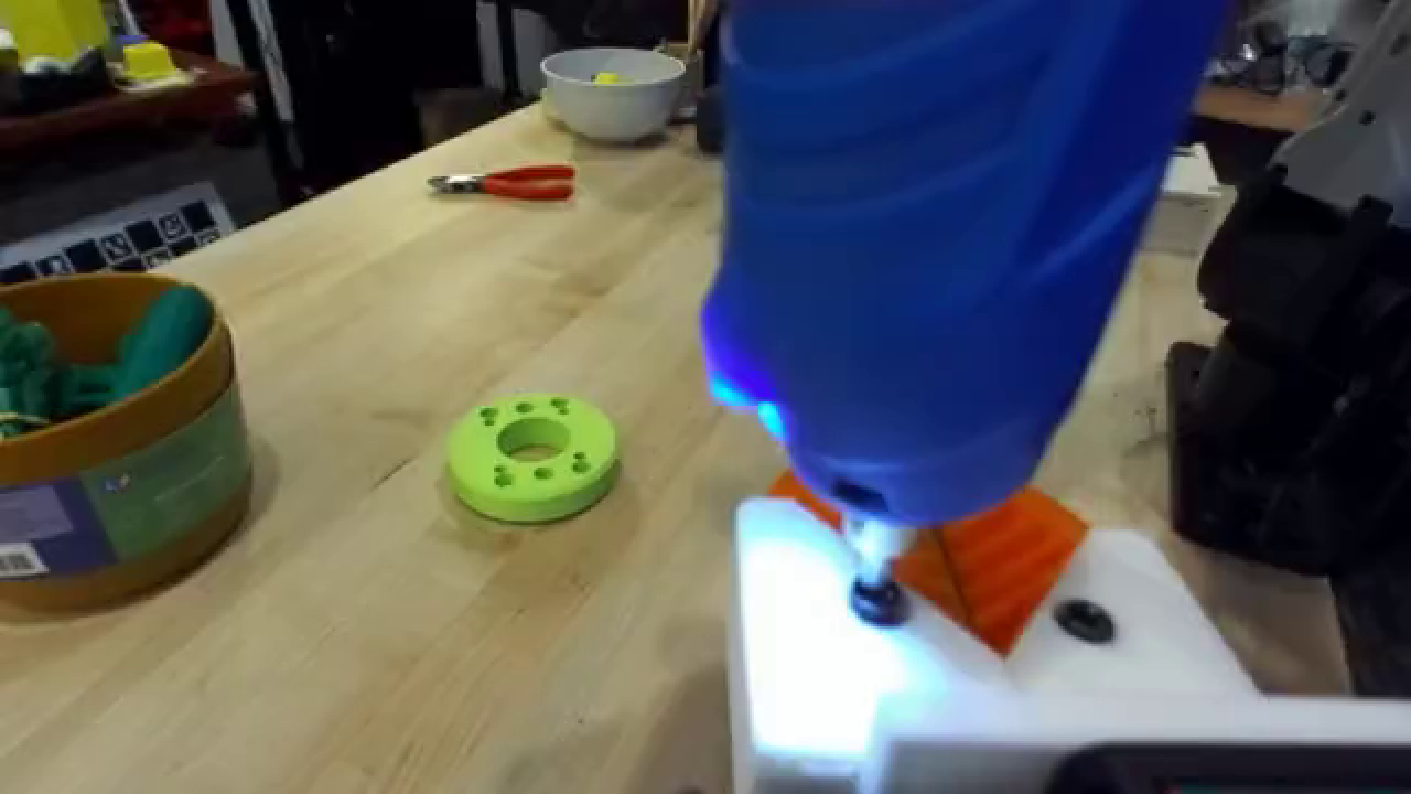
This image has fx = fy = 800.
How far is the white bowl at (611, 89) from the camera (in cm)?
82.9
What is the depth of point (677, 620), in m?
0.36
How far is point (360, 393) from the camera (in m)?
0.48
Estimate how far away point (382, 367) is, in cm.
50.7
